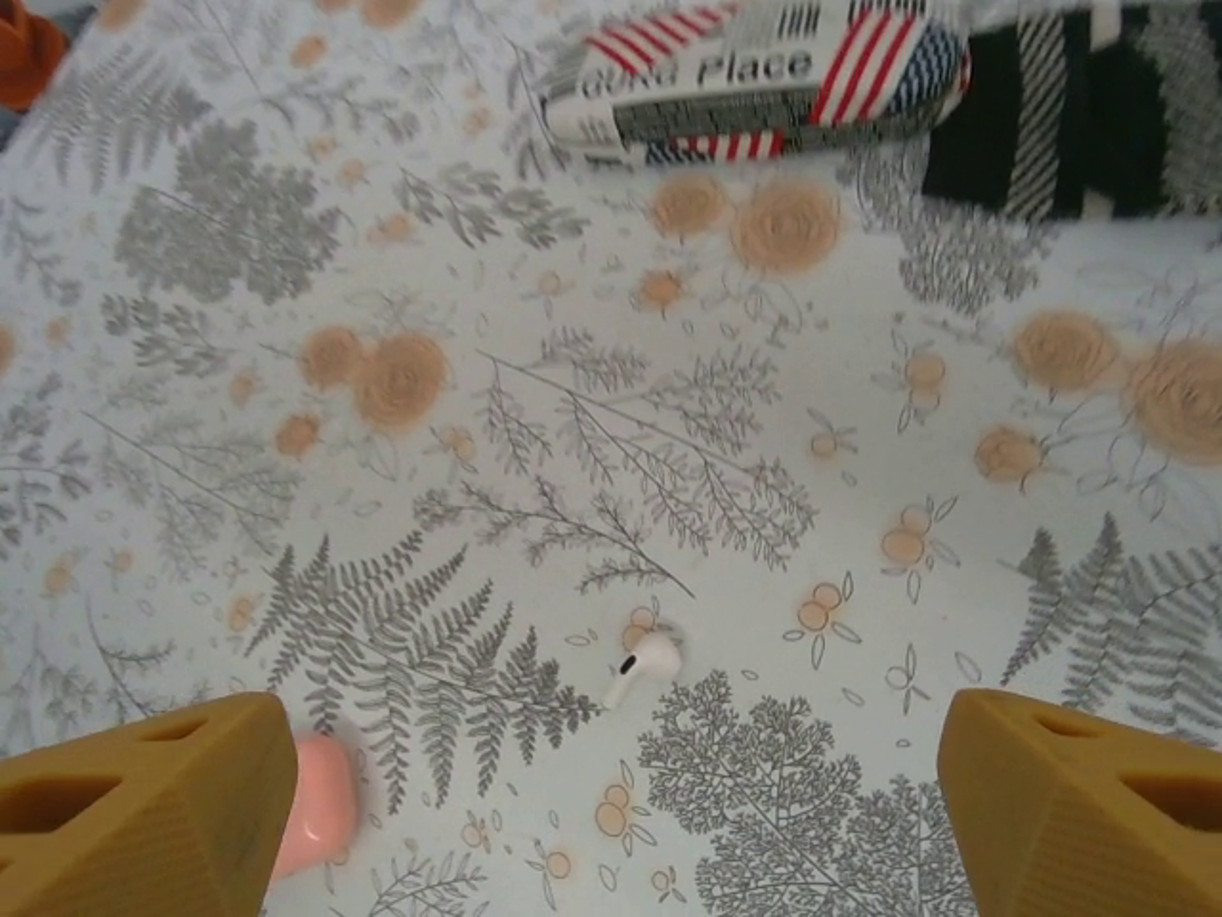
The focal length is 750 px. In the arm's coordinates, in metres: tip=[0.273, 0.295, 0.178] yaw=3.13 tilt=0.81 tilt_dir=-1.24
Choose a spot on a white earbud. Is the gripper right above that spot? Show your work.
White earbud: at (655, 658)
Going straight down, the gripper lands at: (787, 700)
Gap right in the image ~ -0.042 m
Gap up in the image ~ 0.014 m
Image right, in the arm's axes = (cos(yaw), sin(yaw)) = (cos(3.13), sin(3.13)) = (-1.000, 0.012)
Image up, in the arm's axes = (-sin(yaw), cos(yaw)) = (-0.012, -1.000)
Move = gap right * image right + gap up * image up = -0.042 * (-1.000, 0.012) + 0.014 * (-0.012, -1.000) = (0.042, -0.015) m
Goal = tip + move = (0.273, 0.295) + (0.042, -0.015) = (0.315, 0.280) m
Distance to move = sqrt(0.042**2 + (-0.015)**2) = 0.045 m
Lined up (within 0.02 m)? 0.045 >= 0.02, so no
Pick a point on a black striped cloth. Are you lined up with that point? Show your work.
Black striped cloth: at (1083, 119)
Going straight down, the gripper lands at: (787, 700)
Gap right in the image ~ 0.113 m
Gap up in the image ~ 0.187 m
Image right, in the arm's axes = (cos(yaw), sin(yaw)) = (cos(3.13), sin(3.13)) = (-1.000, 0.012)
Image up, in the arm's axes = (-sin(yaw), cos(yaw)) = (-0.012, -1.000)
Move = gap right * image right + gap up * image up = 0.113 * (-1.000, 0.012) + 0.187 * (-0.012, -1.000) = (-0.115, -0.186) m
Goal = tip + move = (0.273, 0.295) + (-0.115, -0.186) = (0.158, 0.109) m
Distance to move = sqrt((-0.115)**2 + (-0.186)**2) = 0.219 m
Lined up (within 0.02 m)? 0.219 >= 0.02, so no
